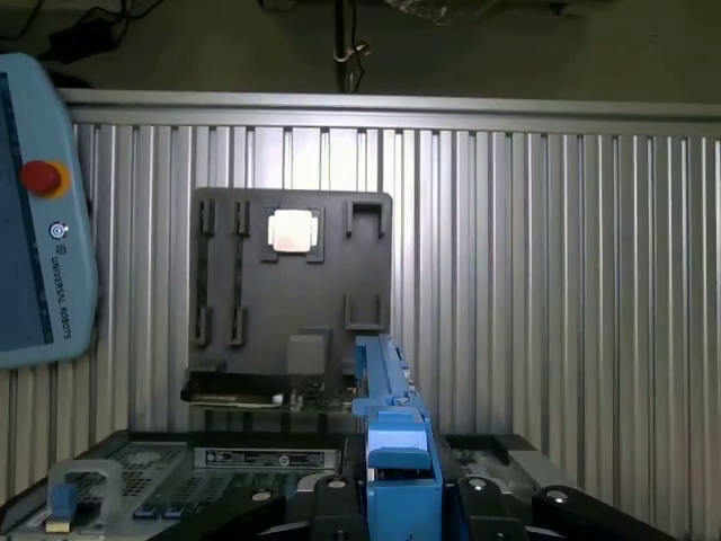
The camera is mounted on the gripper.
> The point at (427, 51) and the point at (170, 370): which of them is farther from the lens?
the point at (427, 51)
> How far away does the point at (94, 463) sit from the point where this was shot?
320 mm
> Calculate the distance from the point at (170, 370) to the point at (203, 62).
1138 mm
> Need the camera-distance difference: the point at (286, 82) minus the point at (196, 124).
839 mm
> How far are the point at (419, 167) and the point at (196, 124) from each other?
239 mm
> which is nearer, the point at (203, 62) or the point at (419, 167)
the point at (419, 167)
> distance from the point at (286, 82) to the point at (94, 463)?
1210 mm
